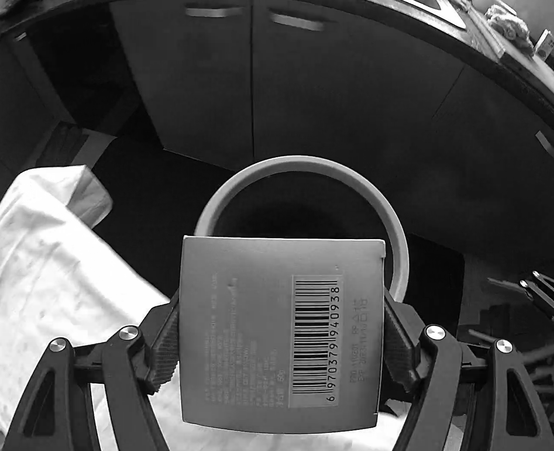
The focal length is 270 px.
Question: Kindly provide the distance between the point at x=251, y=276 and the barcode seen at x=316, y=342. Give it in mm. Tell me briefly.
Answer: 32 mm or so.

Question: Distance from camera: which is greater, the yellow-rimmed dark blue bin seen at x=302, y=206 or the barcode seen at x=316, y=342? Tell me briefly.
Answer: Looks like the yellow-rimmed dark blue bin.

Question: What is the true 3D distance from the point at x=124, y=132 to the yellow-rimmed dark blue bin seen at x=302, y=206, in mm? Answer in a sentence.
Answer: It comes to 995 mm.

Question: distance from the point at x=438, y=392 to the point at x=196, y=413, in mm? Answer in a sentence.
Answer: That's roughly 82 mm.

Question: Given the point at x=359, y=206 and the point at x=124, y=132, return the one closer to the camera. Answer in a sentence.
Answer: The point at x=359, y=206 is closer.

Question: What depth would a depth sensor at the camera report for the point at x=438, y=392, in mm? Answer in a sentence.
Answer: It's 47 mm away.

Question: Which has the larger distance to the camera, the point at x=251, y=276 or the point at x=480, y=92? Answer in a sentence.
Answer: My answer is the point at x=480, y=92.

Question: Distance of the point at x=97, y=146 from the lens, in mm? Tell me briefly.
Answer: 1049 mm, roughly.

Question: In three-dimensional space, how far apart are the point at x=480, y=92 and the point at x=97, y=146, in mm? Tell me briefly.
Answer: 1467 mm or so.

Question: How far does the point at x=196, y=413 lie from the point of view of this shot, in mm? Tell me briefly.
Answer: About 78 mm.

